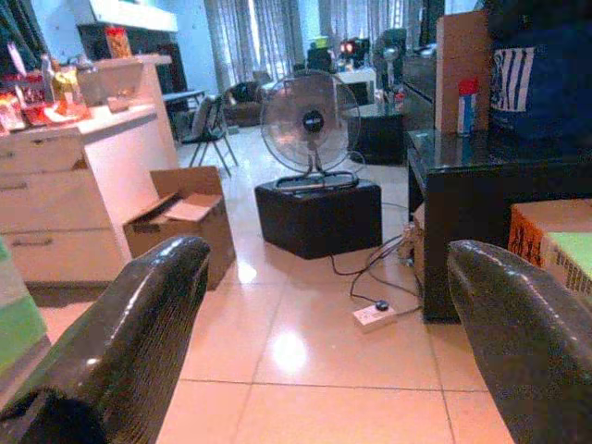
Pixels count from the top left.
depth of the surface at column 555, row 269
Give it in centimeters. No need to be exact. I'd say 67 centimeters.
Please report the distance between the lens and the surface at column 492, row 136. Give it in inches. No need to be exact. I'd estimate 44 inches.
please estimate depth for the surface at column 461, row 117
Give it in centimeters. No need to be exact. 117 centimeters, roughly.
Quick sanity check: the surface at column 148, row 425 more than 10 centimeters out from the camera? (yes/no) no
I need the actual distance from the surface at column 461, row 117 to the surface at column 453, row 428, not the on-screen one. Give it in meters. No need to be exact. Around 0.88 meters, point to point.
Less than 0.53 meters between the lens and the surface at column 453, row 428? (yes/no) no
